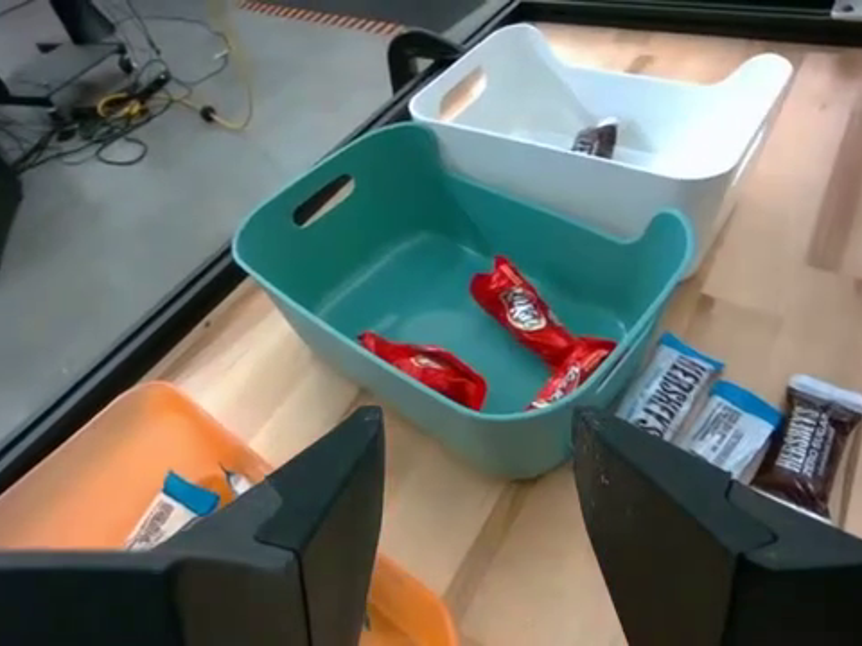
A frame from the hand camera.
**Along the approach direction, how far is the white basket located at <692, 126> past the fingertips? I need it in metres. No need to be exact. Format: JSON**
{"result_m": 0.31}

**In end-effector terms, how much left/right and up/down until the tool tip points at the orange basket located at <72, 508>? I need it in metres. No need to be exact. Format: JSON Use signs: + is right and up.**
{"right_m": -0.17, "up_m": -0.11}

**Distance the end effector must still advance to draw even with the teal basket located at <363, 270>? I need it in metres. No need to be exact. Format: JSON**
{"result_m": 0.27}

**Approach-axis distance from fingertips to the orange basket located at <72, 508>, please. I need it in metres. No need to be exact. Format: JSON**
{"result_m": 0.12}

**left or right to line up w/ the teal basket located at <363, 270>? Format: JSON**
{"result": "left"}

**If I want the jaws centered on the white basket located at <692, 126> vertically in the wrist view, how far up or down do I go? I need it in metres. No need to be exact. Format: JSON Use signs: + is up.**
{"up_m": 0.05}

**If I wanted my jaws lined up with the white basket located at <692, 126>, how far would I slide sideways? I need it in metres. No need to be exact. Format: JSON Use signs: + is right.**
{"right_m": 0.16}

